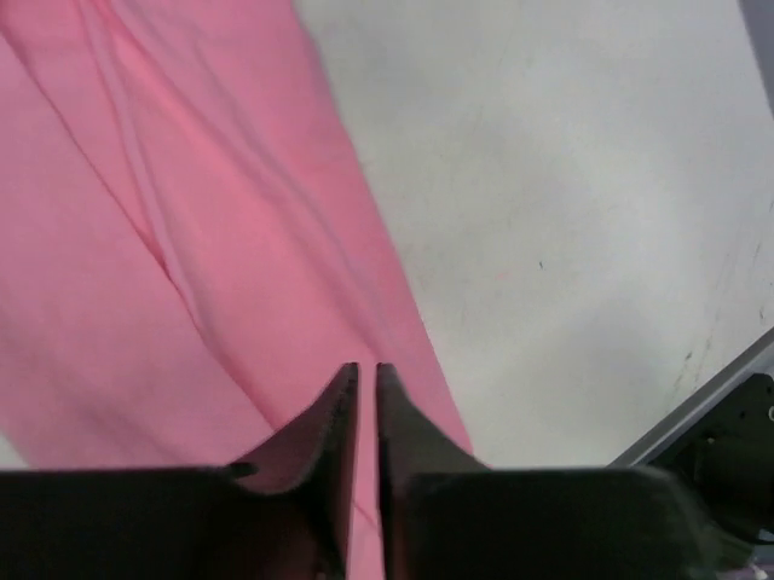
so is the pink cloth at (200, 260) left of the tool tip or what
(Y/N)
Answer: Y
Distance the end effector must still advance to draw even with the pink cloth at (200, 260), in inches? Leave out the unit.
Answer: 4.2
